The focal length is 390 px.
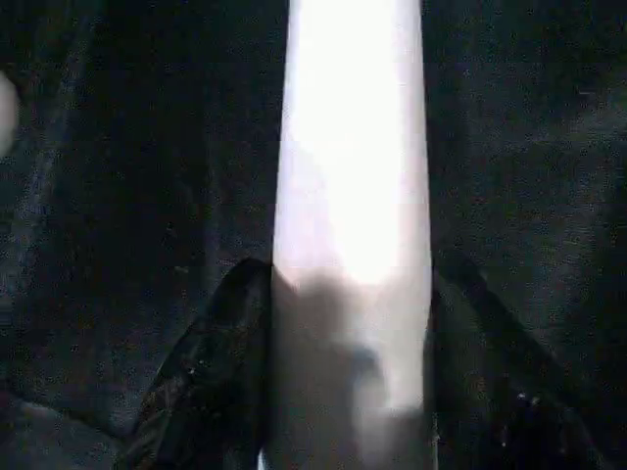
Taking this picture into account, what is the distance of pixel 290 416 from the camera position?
8.1 centimetres

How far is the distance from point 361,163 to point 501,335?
0.044 m

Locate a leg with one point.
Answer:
(353, 195)

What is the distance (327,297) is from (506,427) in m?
0.038

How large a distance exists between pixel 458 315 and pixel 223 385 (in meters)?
0.046

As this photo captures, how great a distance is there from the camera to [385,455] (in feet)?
0.252

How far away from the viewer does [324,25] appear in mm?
93

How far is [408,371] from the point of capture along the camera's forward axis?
0.080 meters

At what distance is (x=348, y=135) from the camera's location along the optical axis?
3.38 inches

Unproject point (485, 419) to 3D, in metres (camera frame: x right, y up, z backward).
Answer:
(0.030, -0.033, -0.068)

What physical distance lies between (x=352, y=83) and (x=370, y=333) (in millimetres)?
56

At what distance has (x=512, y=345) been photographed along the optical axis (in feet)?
0.219

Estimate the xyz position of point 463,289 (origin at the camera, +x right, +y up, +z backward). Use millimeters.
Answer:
(31, -11, -79)

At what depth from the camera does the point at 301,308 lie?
8.2 centimetres

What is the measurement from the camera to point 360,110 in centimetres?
8.7
